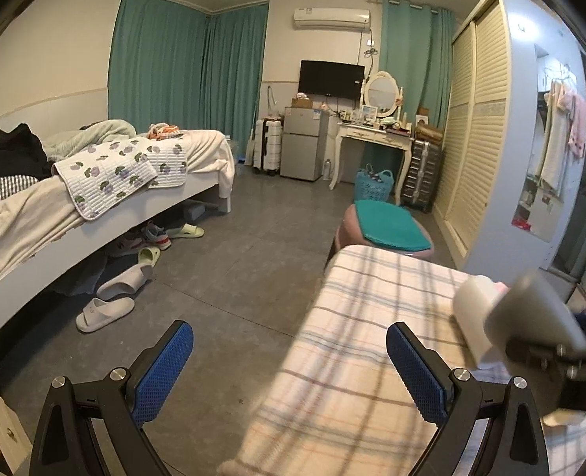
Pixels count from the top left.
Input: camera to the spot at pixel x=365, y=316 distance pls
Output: 26.3 cm
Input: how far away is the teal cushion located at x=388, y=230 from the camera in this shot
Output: 58.2 cm
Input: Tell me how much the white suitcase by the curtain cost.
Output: The photo can't show what the suitcase cost.
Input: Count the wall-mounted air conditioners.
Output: One
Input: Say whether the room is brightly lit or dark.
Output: Brightly lit
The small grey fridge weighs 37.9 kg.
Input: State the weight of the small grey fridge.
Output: 37.9 kg
